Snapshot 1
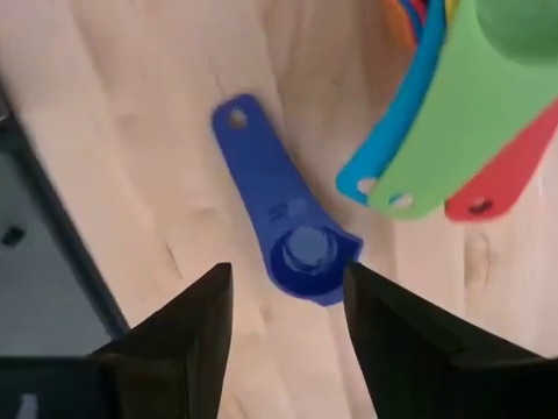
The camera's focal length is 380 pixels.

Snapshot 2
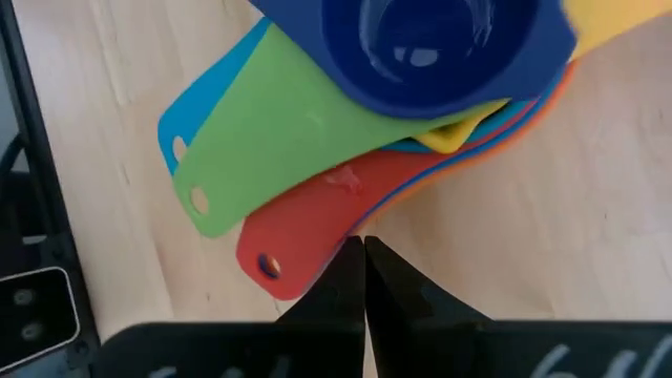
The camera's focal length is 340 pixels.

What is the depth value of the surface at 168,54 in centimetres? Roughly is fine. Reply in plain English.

The surface at 168,54 is at a depth of 19 cm.

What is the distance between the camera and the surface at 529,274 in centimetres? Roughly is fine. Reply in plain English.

The surface at 529,274 has a depth from the camera of 14 cm.

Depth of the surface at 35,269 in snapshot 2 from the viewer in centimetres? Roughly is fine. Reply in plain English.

The camera sees the surface at 35,269 in snapshot 2 at a depth of 18 cm.

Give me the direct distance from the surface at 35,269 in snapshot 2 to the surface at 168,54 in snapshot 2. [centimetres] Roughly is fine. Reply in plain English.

The actual distance between the surface at 35,269 in snapshot 2 and the surface at 168,54 in snapshot 2 is close to 14 cm.

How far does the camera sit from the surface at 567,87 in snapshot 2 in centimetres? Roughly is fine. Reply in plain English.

In camera coordinates, the surface at 567,87 in snapshot 2 has a depth of 14 cm.

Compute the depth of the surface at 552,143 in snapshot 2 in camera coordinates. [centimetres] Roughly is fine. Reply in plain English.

Seen from the camera, the surface at 552,143 in snapshot 2 lies at a depth of 14 cm.

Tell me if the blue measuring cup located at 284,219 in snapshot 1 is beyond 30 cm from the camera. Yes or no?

no

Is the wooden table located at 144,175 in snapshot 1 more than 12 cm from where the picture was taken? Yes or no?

yes

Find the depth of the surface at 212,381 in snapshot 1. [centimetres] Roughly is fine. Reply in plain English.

In camera coordinates, the surface at 212,381 in snapshot 1 has a depth of 8 cm.

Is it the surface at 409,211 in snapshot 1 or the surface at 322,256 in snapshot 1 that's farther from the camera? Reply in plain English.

Out of the surface at 409,211 in snapshot 1 and the surface at 322,256 in snapshot 1, the one further from the camera is the surface at 322,256 in snapshot 1.

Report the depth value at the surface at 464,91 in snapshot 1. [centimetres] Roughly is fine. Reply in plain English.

The distance between the lens and the surface at 464,91 in snapshot 1 is 13 cm.

